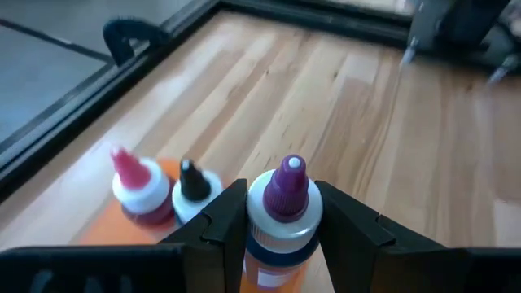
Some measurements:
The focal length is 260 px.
**Measure how far the red-tipped bottle @ <133, 189> is from the gripper's fingertips.
1) 4.0 cm
2) 8.0 cm**
2) 8.0 cm

**What's the camera's distance to the black-tipped bottle @ <193, 189>?
1) 7.3 cm
2) 4.3 cm
3) 12.6 cm**
3) 12.6 cm

**Left/right offset of the black-tipped bottle @ <193, 189> with respect to the end effector?
1) left by 4.3 cm
2) right by 4.3 cm**
1) left by 4.3 cm

